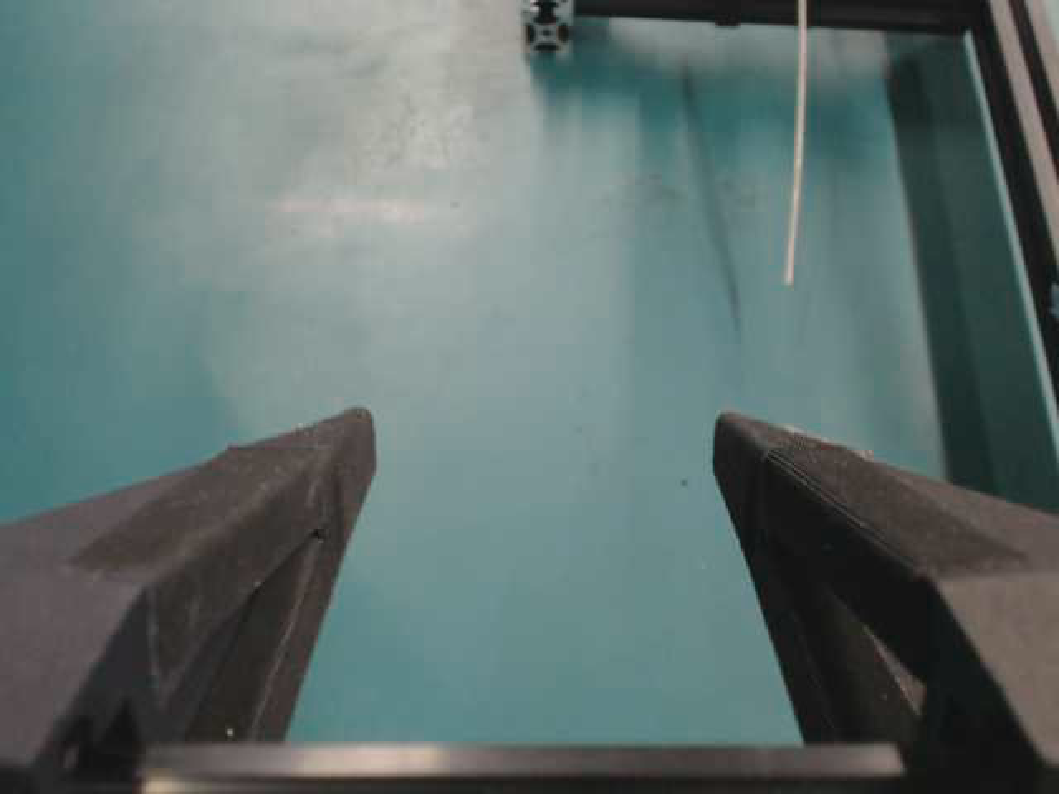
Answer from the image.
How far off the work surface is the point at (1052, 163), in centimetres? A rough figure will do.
Approx. 3 centimetres.
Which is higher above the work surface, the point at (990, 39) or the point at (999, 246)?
The point at (990, 39).
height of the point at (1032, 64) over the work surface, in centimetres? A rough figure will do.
Approx. 3 centimetres.
